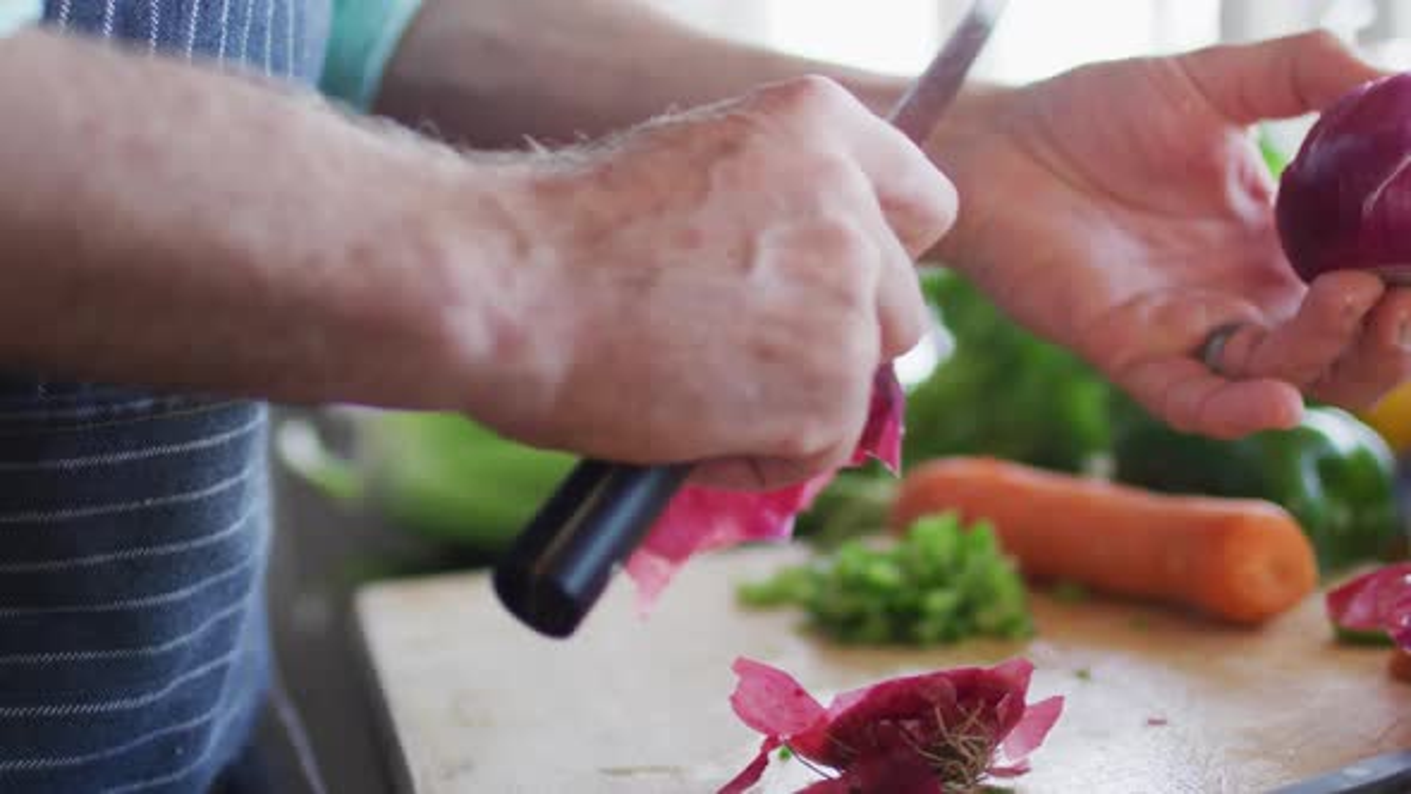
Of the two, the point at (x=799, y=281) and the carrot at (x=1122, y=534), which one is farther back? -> carrot at (x=1122, y=534)
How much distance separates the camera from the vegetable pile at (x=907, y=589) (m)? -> 0.739
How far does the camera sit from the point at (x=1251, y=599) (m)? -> 0.729
